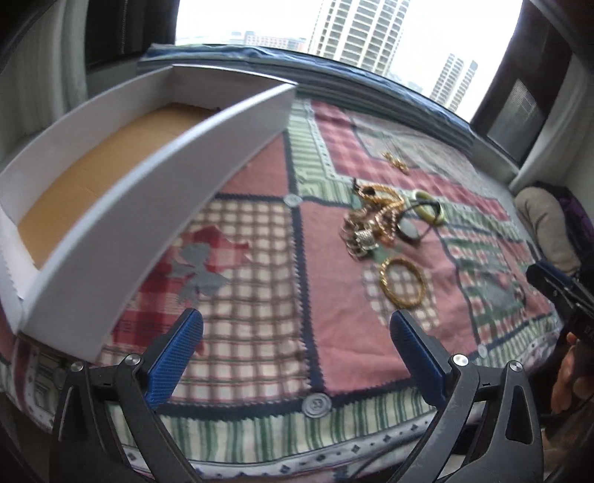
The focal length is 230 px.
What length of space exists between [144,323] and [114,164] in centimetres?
26.8

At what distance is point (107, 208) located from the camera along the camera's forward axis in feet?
0.368

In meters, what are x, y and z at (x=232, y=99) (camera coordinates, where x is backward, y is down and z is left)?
(-0.384, -0.298, 0.127)

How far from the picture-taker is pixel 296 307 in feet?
0.682

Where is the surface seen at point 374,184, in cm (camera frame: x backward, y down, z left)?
(-36.6, -10.7, -13.6)

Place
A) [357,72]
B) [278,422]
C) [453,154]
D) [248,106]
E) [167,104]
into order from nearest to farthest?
[278,422], [248,106], [167,104], [357,72], [453,154]

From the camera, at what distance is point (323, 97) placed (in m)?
0.551

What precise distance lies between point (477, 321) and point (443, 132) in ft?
2.277

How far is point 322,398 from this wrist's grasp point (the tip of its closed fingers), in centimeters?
9.3

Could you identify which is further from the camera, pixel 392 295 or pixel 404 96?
pixel 404 96

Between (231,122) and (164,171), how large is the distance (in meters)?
0.102

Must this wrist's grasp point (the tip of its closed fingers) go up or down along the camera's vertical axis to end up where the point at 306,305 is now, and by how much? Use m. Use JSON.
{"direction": "down", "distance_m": 0.021}

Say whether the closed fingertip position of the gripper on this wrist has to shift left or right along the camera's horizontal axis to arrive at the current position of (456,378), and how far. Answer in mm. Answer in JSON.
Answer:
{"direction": "right", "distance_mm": 56}

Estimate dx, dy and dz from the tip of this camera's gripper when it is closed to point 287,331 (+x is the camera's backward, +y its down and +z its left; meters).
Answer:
(-0.060, 0.040, 0.006)

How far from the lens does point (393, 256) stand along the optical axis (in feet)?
0.908

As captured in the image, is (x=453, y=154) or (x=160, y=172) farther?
(x=453, y=154)

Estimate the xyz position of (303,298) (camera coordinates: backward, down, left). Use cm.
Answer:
(-21.5, 4.9, -0.9)

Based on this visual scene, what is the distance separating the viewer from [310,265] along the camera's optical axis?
0.240 metres

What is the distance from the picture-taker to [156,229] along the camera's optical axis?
0.180 m

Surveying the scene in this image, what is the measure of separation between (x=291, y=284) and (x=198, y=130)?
17.4 cm

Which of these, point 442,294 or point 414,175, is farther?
point 414,175

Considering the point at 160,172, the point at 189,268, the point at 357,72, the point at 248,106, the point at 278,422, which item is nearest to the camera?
the point at 278,422

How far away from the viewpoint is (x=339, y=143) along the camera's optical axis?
42.8cm

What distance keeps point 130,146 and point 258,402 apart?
16.44 inches

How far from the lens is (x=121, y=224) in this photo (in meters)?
0.132

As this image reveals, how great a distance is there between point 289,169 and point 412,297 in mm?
248

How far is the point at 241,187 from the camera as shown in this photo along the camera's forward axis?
28.9cm
